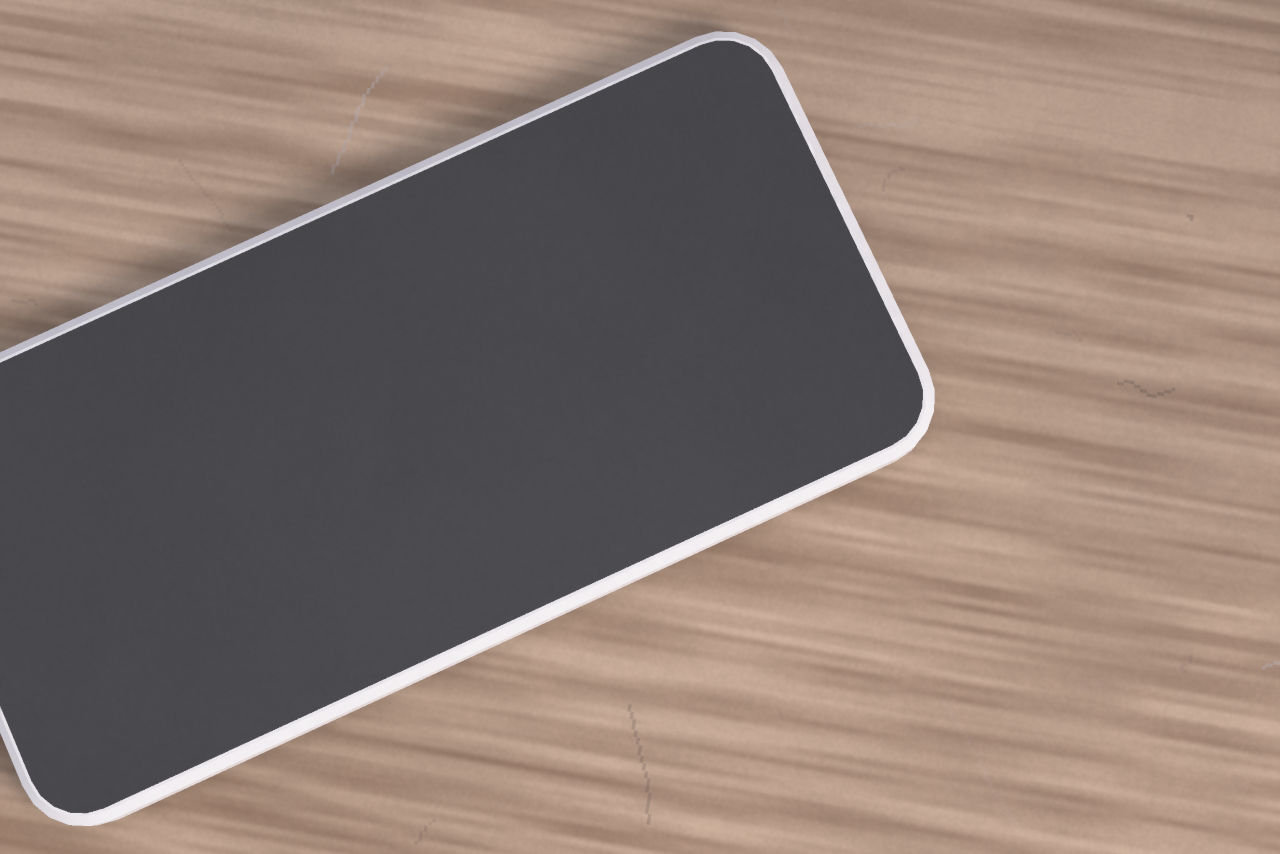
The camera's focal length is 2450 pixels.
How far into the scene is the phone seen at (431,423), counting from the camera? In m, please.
0.388
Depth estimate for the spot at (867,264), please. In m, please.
0.390
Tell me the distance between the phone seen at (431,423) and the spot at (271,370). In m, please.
0.027
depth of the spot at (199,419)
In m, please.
0.390
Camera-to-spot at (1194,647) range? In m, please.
0.389
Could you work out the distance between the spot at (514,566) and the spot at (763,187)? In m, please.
0.073
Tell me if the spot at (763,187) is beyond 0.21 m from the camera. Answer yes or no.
Yes
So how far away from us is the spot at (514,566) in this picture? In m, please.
0.385
